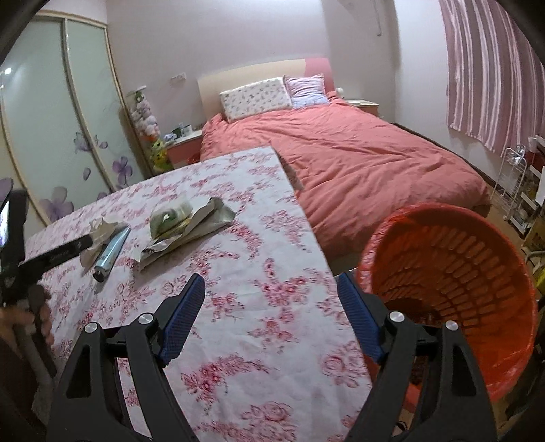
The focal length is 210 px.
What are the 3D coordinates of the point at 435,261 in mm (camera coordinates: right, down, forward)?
(274, 68, 272)

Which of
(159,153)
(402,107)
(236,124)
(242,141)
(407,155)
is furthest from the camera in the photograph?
(402,107)

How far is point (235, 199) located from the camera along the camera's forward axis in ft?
1.017

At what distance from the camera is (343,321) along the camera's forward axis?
0.150 meters

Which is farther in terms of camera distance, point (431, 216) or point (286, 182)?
point (286, 182)

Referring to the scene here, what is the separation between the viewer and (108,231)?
0.266 metres

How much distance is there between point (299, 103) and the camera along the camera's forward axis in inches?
74.11

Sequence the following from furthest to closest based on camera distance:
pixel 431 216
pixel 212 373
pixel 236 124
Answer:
pixel 236 124
pixel 431 216
pixel 212 373

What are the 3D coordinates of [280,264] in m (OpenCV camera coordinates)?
(0.008, 0.043, 0.207)

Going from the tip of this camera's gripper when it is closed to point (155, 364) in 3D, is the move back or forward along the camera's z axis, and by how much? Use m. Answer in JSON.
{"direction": "back", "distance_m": 0.082}

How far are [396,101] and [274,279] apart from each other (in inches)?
130.61

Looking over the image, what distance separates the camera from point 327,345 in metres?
0.138

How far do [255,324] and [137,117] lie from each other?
2356mm

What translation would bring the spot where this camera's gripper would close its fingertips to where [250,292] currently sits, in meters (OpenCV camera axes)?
(-0.022, 0.030, 0.058)

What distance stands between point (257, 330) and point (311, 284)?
0.064 metres

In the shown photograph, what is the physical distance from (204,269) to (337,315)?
0.143 meters

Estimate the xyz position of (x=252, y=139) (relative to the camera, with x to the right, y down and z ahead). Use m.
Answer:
(-0.138, -0.540, 1.313)

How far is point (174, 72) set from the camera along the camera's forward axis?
163.1 centimetres

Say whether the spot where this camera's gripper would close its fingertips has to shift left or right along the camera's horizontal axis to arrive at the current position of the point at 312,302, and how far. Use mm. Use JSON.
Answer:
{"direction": "right", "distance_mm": 33}

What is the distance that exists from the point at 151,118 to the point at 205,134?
749 mm

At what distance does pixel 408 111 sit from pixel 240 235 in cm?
314.2

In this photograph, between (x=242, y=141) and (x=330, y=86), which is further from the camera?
(x=330, y=86)

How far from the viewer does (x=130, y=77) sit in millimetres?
1479

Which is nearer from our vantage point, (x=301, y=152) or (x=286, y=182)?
(x=286, y=182)

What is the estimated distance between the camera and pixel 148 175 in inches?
85.14

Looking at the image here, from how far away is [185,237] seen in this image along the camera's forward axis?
9.63 inches

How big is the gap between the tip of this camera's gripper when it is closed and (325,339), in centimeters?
7.0
